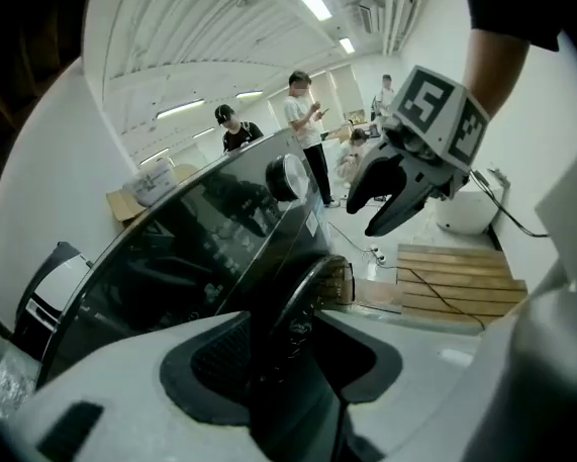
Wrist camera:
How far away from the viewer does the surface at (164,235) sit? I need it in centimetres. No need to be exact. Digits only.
9
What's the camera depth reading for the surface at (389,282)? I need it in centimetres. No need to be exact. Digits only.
99
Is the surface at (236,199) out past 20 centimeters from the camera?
no
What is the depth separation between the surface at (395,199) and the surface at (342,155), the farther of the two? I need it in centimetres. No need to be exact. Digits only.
193
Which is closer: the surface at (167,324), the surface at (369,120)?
surface at (167,324)
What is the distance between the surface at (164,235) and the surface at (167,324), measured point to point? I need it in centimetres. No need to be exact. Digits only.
7
